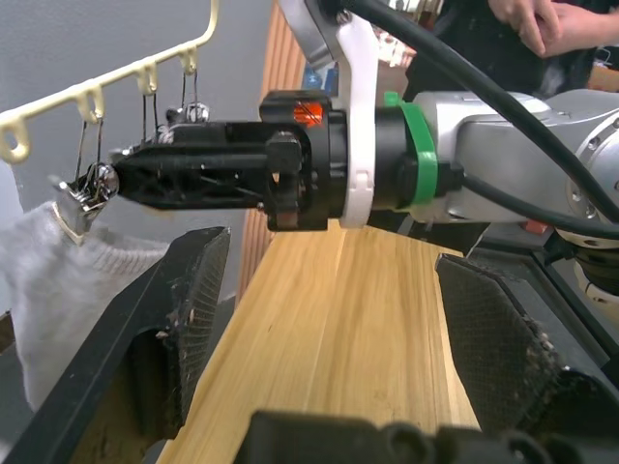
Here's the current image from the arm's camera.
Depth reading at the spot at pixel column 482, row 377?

approximately 7.9 cm

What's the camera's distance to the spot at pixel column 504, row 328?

approximately 7.2 cm

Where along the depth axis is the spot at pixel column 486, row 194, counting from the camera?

approximately 15.2 cm

